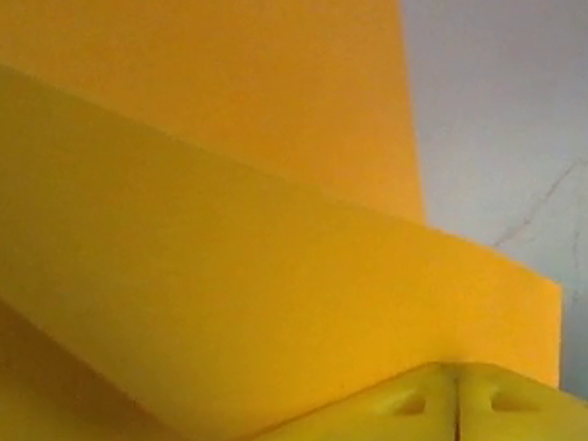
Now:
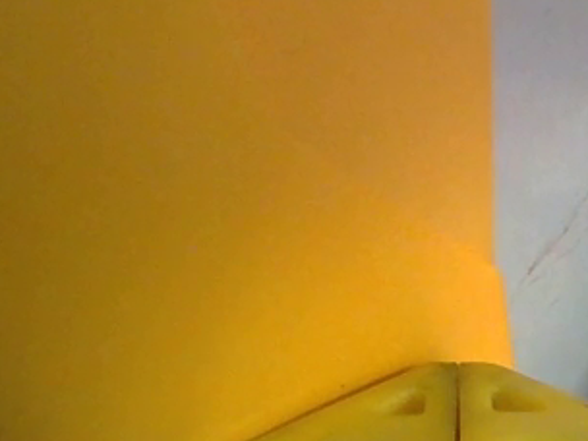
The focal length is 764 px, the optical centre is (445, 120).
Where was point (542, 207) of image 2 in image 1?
[504, 199]
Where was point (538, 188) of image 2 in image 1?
[502, 182]
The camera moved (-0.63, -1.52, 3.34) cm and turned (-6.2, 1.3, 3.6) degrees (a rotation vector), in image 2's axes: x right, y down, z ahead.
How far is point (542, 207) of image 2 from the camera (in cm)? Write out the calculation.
Same point in image 1: (504, 199)
Lens distortion: small
With the camera's turn undone = (504, 199) rotated by (6.2, -1.3, -3.6) degrees = (489, 113)
Disparity in y = 113 - 207 = -94 px
Pixels from centre = 113 - 120 = -7 px
Depth = (focal length * move down - pixels from centre * move ahead) / disparity = (764 * (-1.52) - (-7) * 3.34) / (-94) = (-1161.28 - (-23.38)) / (-94) = -1137.9 / (-94) = 12.1 cm
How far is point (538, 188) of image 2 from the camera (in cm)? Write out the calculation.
Same point in image 1: (502, 182)
Lens distortion: small
With the camera's turn undone = (502, 182) rotated by (6.2, -1.3, -3.6) degrees = (486, 96)
Disparity in y = 96 - 188 = -92 px
Pixels from centre = 96 - 120 = -24 px
Depth = (focal length * move down - pixels from centre * move ahead) / disparity = (764 * (-1.52) - (-24) * 3.34) / (-92) = (-1161.28 - (-80.16)) / (-92) = -1081.12 / (-92) = 11.8 cm
